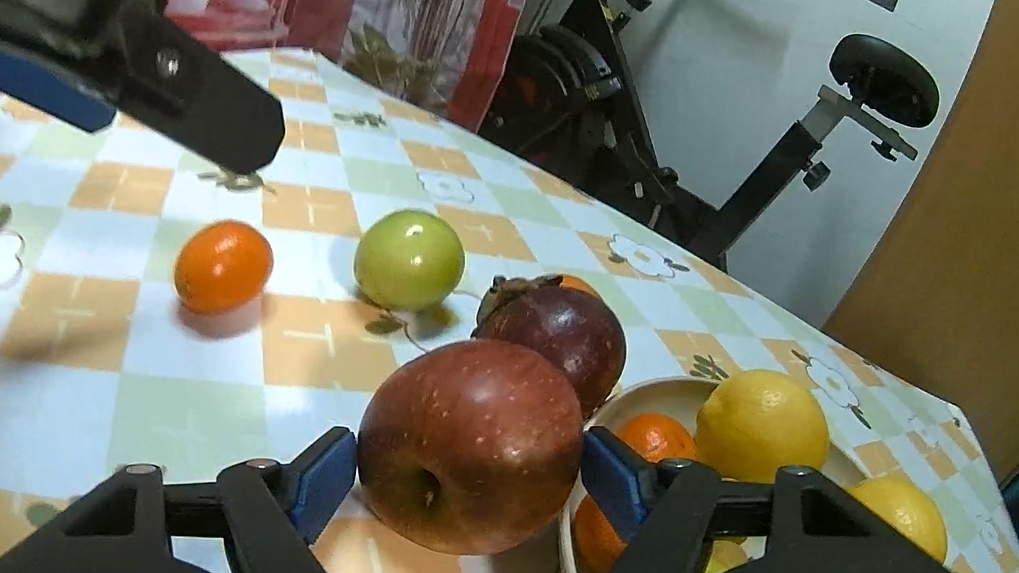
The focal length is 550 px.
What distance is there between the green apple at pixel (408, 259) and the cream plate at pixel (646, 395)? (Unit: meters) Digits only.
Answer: 0.115
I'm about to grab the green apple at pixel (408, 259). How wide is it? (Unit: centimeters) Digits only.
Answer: 4.9
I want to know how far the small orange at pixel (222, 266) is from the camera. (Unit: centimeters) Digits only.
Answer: 19.6
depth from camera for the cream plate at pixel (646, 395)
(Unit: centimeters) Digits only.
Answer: 22.1
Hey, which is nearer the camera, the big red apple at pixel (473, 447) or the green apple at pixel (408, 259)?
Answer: big red apple
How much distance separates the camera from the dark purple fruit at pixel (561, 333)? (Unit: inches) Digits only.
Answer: 7.4
